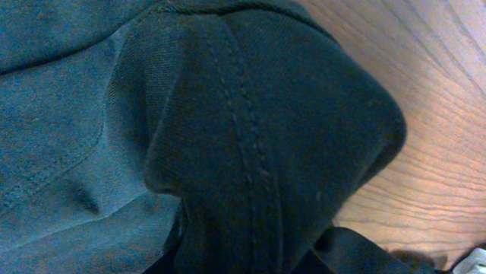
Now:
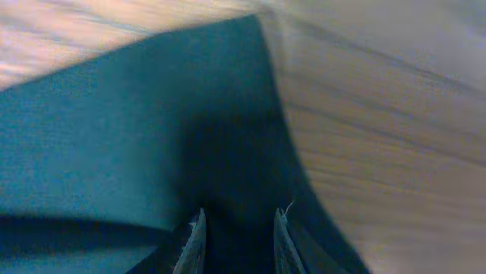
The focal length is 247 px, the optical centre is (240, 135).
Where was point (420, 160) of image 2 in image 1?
[402, 40]
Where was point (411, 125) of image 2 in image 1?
[407, 14]
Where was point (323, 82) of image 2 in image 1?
out of view
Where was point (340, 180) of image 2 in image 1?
[357, 38]
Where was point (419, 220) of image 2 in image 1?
[387, 80]
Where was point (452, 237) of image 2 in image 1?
[398, 96]
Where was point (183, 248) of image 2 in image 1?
on the gripper
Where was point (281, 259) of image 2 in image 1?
on the gripper
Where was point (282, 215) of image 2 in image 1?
on the gripper
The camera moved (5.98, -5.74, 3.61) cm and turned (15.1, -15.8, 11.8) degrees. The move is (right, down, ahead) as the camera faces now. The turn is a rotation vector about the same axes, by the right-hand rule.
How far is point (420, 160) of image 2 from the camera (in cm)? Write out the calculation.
In image 1: (402, 40)
Lens distortion: small
Corrected for the turn = (402, 40) rotated by (-15.1, 15.8, -11.8) degrees = (478, 53)
Disparity in y = 53 - 160 = -107 px
Pixels from centre = 53 - 135 = -82 px
Depth = (focal length * move down - pixels from centre * move ahead) / disparity = (247 * (-5.74) - (-82) * 3.61) / (-107) = (-1417.78 - (-296.02)) / (-107) = -1121.76 / (-107) = 10.5 cm
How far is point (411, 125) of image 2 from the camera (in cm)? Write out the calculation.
In image 1: (407, 14)
Lens distortion: small
Corrected for the turn = (407, 14) rotated by (-15.1, 15.8, -11.8) degrees = (472, 27)
Disparity in y = 27 - 125 = -98 px
Pixels from centre = 27 - 135 = -108 px
Depth = (focal length * move down - pixels from centre * move ahead) / disparity = (247 * (-5.74) - (-108) * 3.61) / (-98) = (-1417.78 - (-389.88)) / (-98) = -1027.9 / (-98) = 10.5 cm
